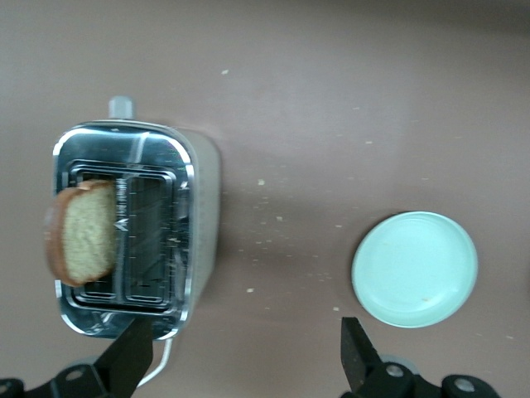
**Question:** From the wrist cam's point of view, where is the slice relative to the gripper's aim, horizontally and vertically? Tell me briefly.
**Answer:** 7.0in to the left and 0.7in up in the tool frame.

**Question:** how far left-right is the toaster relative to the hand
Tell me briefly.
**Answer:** 3.9in to the left to line up with the toaster.

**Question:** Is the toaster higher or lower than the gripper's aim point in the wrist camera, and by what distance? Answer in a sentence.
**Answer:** That's 3.3in up, gripper frame.

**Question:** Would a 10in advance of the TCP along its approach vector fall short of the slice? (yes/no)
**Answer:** no

